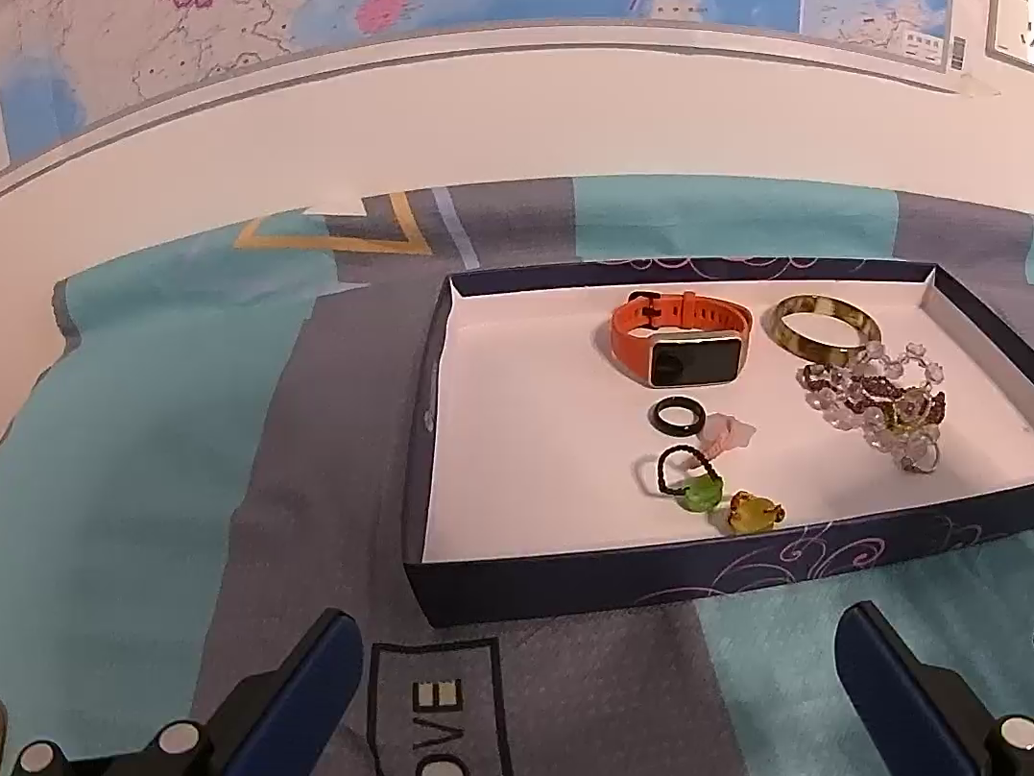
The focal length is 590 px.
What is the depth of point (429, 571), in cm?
15.6
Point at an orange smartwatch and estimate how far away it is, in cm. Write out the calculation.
Position in the image: (668, 338)
Edge pixels: (611, 339), (748, 339)
Size in the image = 748 - 611 = 137 px
Physical size: about 6.2 cm
Distance = focal length * physical size / size in the image = 590 * 6.2 / 137 = 26.7 cm
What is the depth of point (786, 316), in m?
0.319
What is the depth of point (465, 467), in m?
0.228
